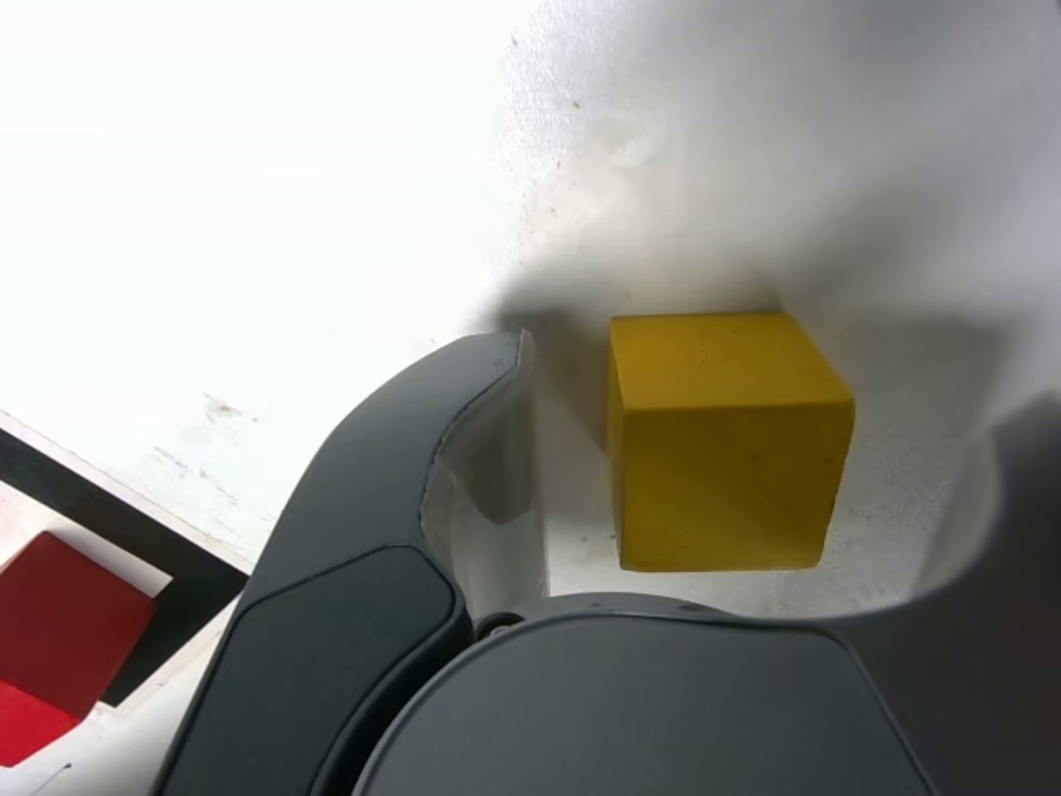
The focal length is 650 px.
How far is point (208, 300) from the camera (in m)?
0.147
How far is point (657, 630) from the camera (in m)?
0.060
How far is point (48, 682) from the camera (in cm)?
16.8
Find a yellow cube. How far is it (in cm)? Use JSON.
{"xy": [725, 440], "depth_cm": 11.5}
